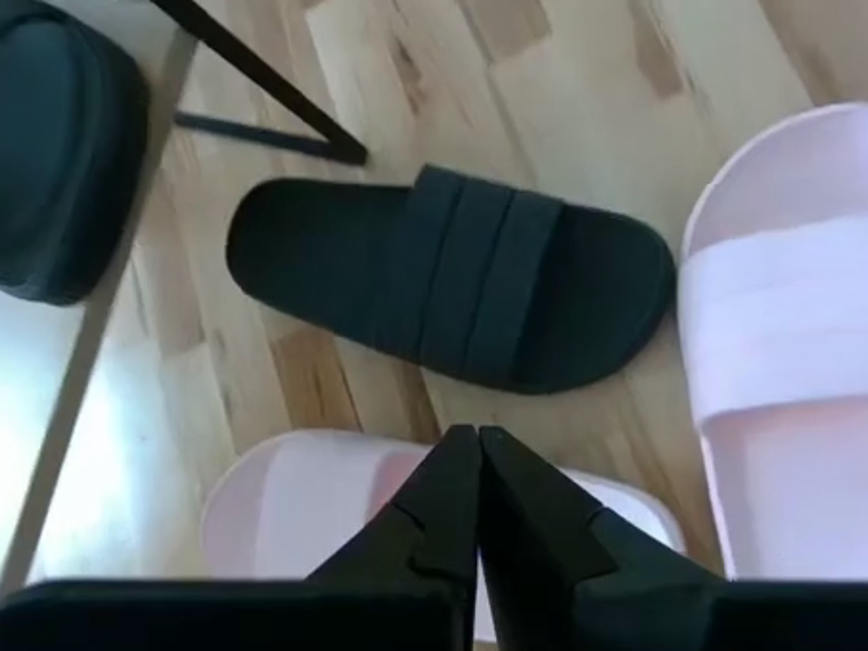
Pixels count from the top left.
Input: Give the two-axis move, ignoring depth, that centers the gripper on the pink slides at (345,494). In mm, please. Number only. Count left and down as positive.
Output: [51, 112]
Input: What's the range from the camera to the pink slides at (345,494)? In mm, please. Number only.
Output: 299
